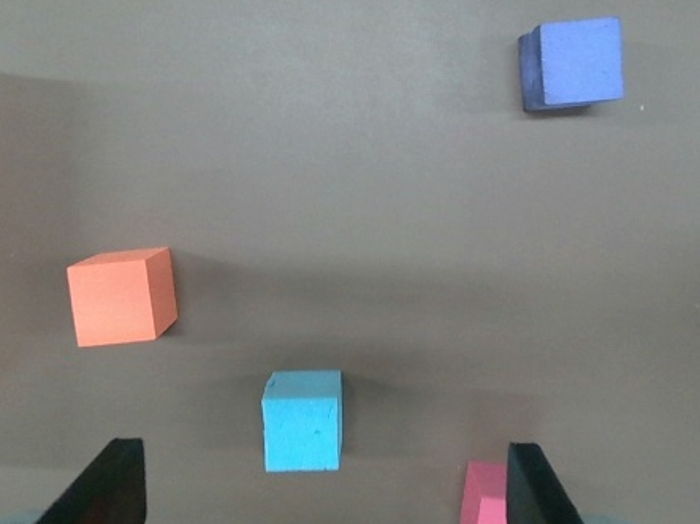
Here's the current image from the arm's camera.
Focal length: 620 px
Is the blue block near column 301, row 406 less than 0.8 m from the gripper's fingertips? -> Yes
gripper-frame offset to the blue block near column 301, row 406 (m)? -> In the gripper's own frame, the offset from the fingertips to the blue block near column 301, row 406 is 0.041 m to the left, 0.104 m down and 0.298 m forward.
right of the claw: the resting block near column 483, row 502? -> Yes
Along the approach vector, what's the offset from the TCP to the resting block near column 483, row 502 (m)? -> To be level with the resting block near column 483, row 502, the gripper must still advance 0.306 m.
